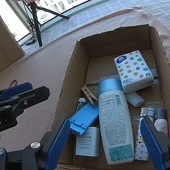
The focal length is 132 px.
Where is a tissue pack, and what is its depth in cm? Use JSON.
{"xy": [132, 69], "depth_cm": 22.0}
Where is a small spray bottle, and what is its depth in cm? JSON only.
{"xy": [161, 124], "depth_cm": 16.6}
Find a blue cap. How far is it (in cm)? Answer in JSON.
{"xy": [110, 85], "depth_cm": 22.6}
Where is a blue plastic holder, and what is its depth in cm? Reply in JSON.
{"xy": [84, 118], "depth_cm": 20.8}
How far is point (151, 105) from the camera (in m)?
0.209
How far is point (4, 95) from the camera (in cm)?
15.8
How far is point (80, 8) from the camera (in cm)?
55.3
